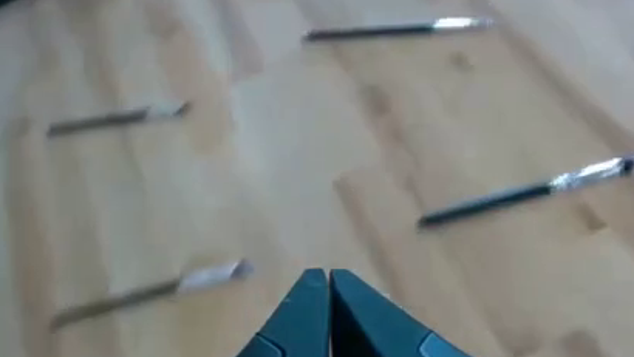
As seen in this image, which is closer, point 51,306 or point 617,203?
point 617,203

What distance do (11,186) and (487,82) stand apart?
0.403 metres

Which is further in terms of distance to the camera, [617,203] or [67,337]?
[67,337]

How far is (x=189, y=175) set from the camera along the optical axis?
0.391m

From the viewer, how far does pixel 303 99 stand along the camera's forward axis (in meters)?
0.402

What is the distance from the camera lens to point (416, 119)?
0.370 metres

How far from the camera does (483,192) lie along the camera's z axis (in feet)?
1.086

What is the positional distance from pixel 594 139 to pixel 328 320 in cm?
31.1

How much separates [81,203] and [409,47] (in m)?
0.291

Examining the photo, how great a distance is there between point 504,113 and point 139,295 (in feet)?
0.936

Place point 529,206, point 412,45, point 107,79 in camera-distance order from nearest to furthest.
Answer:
1. point 529,206
2. point 412,45
3. point 107,79

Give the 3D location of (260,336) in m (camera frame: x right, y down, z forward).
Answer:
(-0.008, 0.023, 0.072)

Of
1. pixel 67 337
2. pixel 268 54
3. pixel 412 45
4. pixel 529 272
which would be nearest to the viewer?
pixel 529 272

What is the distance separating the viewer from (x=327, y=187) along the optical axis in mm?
358

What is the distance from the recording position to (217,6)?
481 mm

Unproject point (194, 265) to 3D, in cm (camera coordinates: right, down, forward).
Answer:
(-8.8, 6.1, 35.0)

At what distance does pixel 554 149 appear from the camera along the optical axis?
33.6 cm

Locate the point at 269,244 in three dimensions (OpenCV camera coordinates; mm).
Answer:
(-33, 46, 345)

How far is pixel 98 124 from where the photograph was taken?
1.446 ft

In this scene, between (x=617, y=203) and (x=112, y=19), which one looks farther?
(x=112, y=19)

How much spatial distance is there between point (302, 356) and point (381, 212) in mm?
277

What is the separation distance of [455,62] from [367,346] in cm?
34.4

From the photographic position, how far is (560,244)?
0.998 feet
